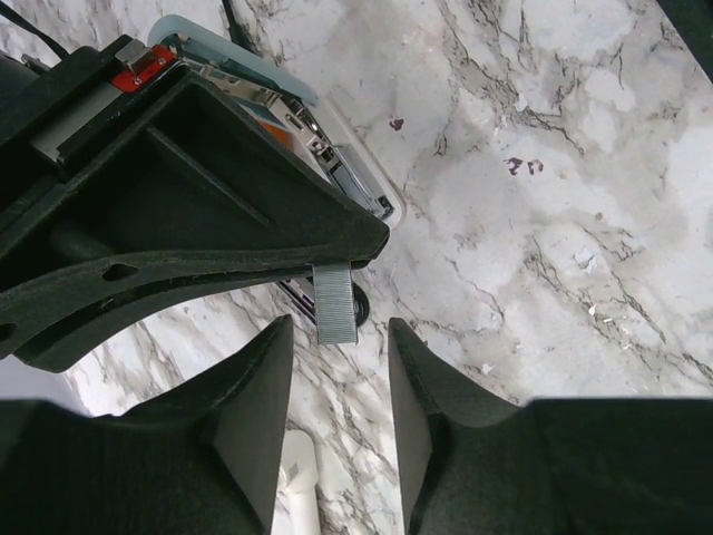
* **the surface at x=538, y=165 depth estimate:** 249 mm.
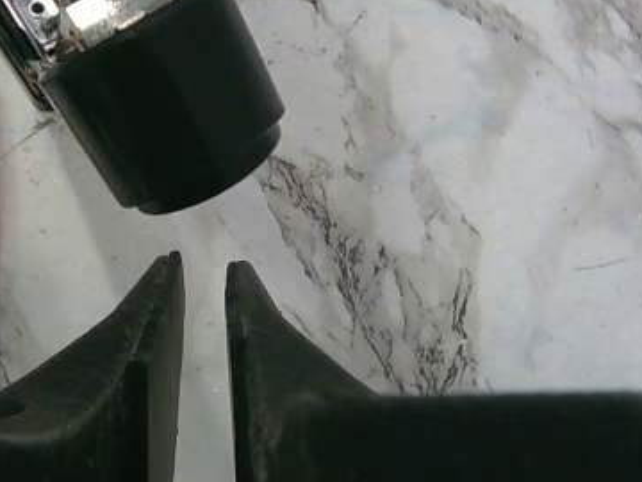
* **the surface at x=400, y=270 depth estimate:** 243 mm.
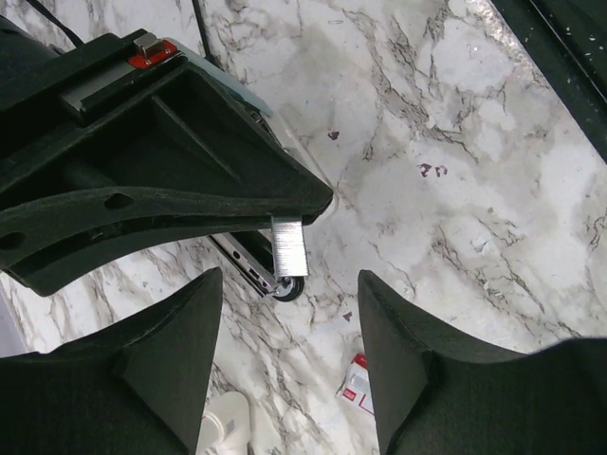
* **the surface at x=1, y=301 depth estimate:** 571 mm.
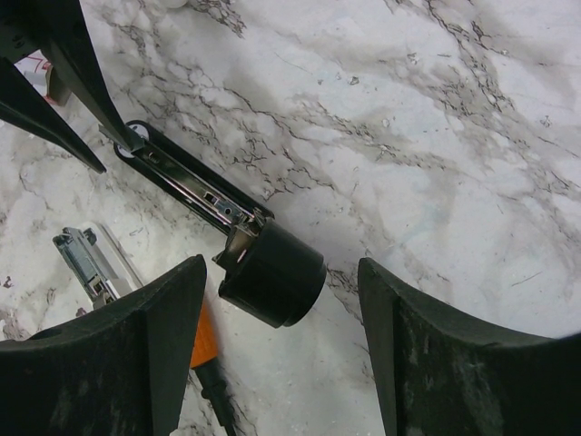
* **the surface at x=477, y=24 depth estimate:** 252 mm.
